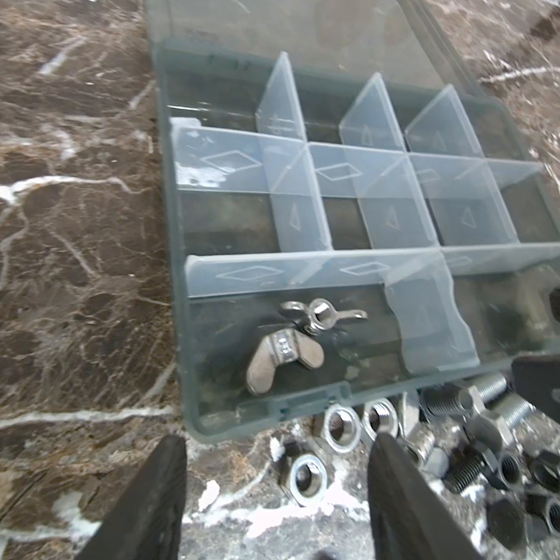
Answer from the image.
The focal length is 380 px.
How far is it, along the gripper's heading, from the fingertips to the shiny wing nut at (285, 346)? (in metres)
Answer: 0.097
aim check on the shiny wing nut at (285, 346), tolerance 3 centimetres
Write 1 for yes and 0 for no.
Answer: 0
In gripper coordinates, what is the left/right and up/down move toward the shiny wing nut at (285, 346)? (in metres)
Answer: right by 0.007 / down by 0.049
